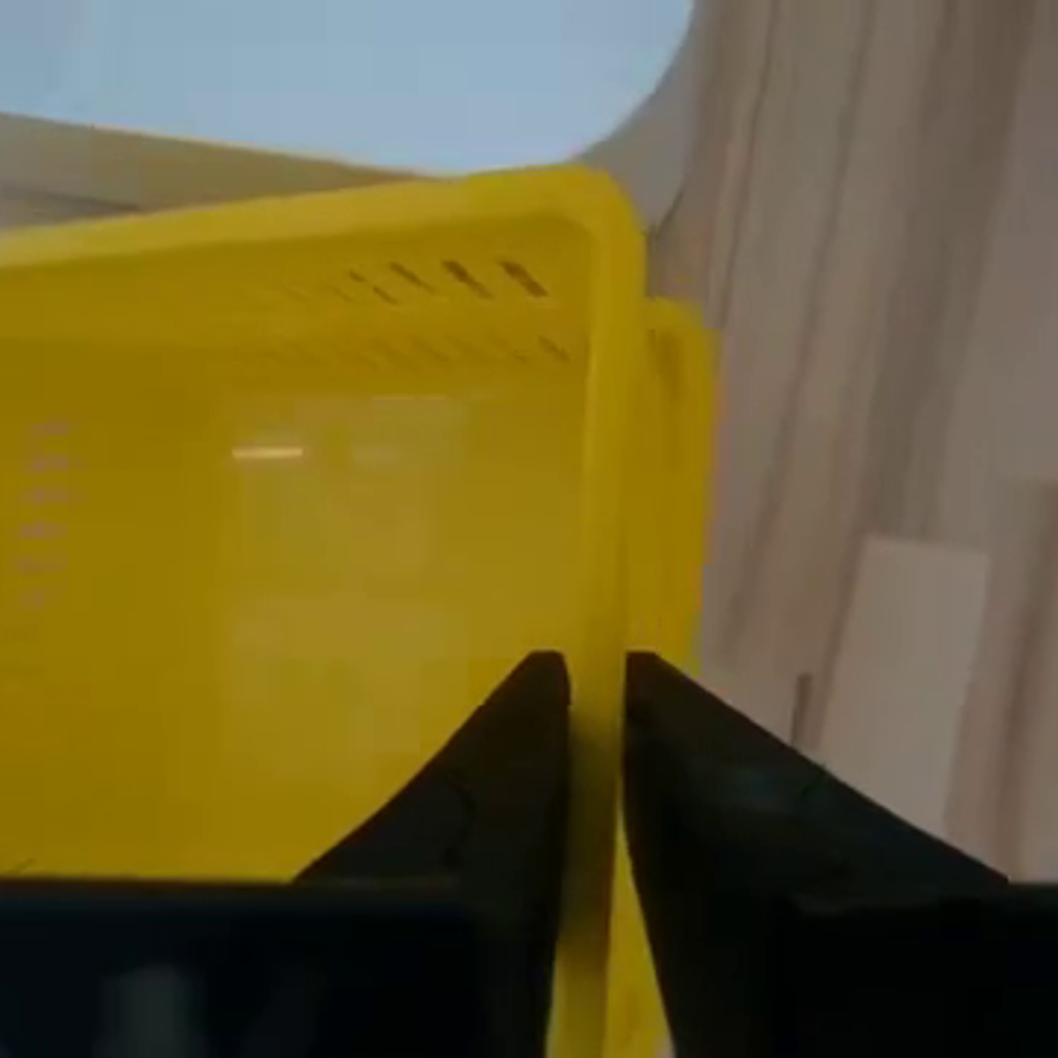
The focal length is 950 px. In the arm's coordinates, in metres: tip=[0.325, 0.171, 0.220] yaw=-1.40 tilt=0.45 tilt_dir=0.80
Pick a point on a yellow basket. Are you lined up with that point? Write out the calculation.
Yellow basket: pixel (133, 501)
Going straight down, the gripper lands at: (733, 601)
Error right in the picture ≈ -0.109 m
Error up in the picture ≈ 0.028 m
Picture right, in the arm's axes = (cos(yaw), sin(yaw)) = (cos(-1.40), sin(-1.40)) = (0.170, -0.985)
Picture up, in the arm's axes = (-sin(yaw), cos(yaw)) = (0.985, 0.170)
Move = error right × picture right + error up × picture up = -0.109 × (0.170, -0.985) + 0.028 × (0.985, 0.170) = (0.009, 0.112) m
New position = tip + move = (0.325, 0.171) + (0.009, 0.112) = (0.334, 0.283) m
Length of the move = √(0.009² + 0.112²) = 0.112 m
Lined up (within 0.02 m)? 0.112 ≥ 0.02, so no
